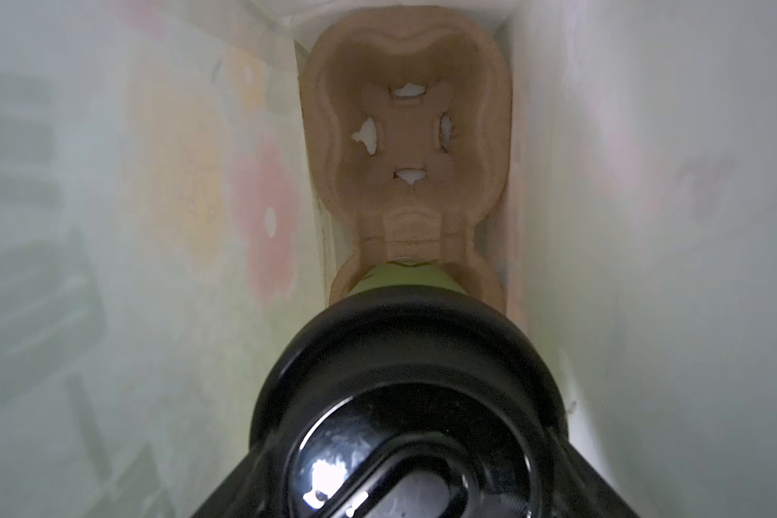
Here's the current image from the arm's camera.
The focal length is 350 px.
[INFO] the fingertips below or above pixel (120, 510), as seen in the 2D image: above
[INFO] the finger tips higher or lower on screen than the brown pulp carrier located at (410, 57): lower
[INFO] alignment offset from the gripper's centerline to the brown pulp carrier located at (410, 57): right 0.003 m; up 0.092 m
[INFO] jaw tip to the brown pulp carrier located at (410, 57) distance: 0.171 m
